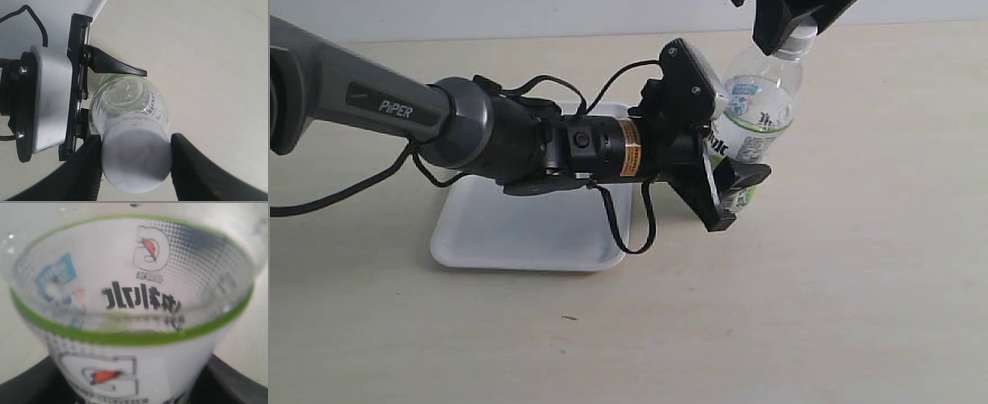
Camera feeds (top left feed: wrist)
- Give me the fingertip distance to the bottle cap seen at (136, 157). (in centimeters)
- 1.9 centimeters
